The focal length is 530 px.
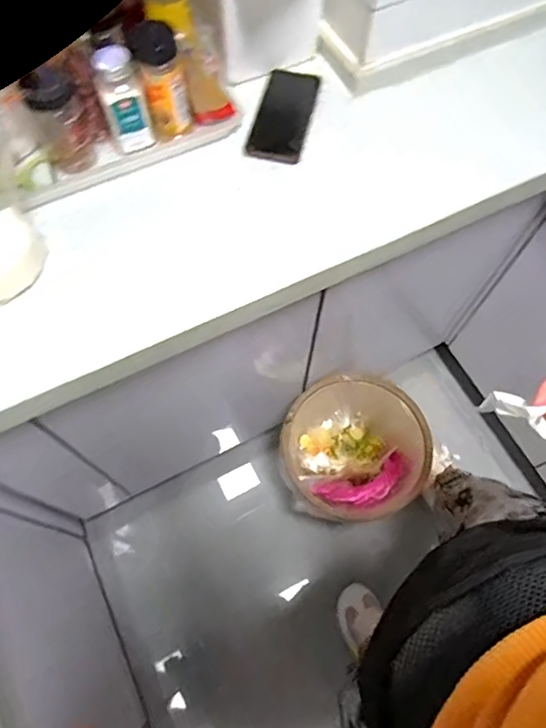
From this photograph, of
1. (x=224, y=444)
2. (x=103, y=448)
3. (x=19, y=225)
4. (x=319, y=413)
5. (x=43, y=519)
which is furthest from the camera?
(x=224, y=444)

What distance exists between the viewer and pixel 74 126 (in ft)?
2.15

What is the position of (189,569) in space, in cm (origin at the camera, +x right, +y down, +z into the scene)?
(-29.0, 71.9, 183.7)

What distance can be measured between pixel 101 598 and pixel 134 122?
2.932 ft

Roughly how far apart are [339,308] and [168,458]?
119.0 centimetres

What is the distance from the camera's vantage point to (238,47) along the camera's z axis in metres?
0.71

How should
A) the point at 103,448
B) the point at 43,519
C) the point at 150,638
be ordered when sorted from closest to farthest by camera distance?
the point at 43,519, the point at 150,638, the point at 103,448

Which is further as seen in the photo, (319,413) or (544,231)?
(319,413)

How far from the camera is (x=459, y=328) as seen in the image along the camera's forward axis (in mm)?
1275

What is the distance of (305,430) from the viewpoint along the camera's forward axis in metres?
1.18

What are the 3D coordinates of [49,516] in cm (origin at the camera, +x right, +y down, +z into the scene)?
(-40.7, 27.8, 95.6)

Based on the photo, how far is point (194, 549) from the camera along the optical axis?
1.87 m

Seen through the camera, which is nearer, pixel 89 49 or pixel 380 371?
pixel 89 49

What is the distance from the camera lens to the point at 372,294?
137.4 cm

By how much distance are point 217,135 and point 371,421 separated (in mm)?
704

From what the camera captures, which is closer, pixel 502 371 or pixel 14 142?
pixel 14 142

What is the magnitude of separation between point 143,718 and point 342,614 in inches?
17.81

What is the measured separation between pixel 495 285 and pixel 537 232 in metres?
0.18

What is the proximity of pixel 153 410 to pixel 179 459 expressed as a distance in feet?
0.82

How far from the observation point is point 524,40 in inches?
32.05

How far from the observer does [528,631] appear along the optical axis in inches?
12.88

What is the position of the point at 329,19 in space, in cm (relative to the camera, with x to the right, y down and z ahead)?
(7.7, -47.3, 72.1)

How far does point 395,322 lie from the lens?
55.29 inches
